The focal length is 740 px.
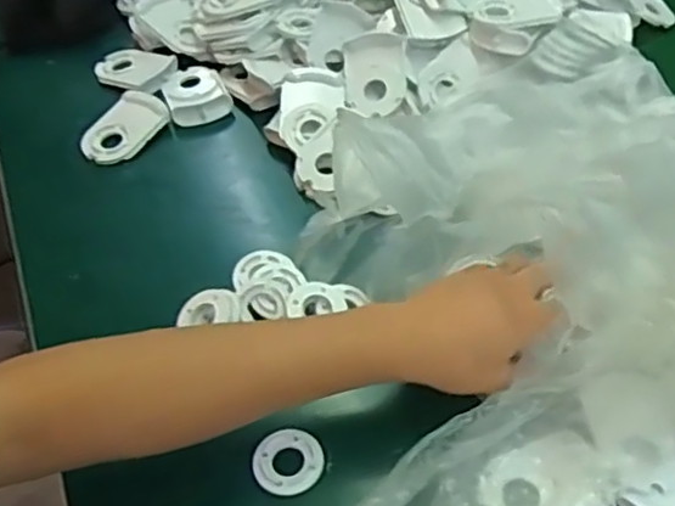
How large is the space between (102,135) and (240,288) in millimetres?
248

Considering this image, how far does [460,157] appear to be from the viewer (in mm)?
525

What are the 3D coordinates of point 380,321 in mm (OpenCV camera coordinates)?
(27, 43, 462)

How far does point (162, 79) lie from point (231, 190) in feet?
0.576

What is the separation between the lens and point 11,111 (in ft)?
2.474

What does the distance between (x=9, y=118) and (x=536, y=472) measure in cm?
59.5

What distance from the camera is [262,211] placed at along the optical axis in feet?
2.114

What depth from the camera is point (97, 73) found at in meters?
0.774

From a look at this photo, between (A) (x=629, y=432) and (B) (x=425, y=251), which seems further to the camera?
(B) (x=425, y=251)

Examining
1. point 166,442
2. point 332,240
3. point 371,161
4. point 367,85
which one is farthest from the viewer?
point 367,85

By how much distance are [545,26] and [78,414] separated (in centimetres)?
51.8

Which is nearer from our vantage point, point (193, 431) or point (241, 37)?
point (193, 431)

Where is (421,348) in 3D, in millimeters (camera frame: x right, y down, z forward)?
(52, 59, 459)

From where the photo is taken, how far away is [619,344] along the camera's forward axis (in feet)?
1.540

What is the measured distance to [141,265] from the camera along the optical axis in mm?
600

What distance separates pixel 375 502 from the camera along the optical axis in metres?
0.439

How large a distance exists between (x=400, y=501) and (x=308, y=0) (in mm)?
539

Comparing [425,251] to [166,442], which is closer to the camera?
[166,442]

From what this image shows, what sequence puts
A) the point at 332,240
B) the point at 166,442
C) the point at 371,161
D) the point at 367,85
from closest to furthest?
the point at 166,442, the point at 371,161, the point at 332,240, the point at 367,85

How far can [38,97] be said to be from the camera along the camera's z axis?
0.763 metres

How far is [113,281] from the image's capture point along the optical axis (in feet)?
1.936

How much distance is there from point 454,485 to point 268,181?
12.97 inches

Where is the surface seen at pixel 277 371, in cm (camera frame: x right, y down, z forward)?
(-3.5, 7.1, 44.6)
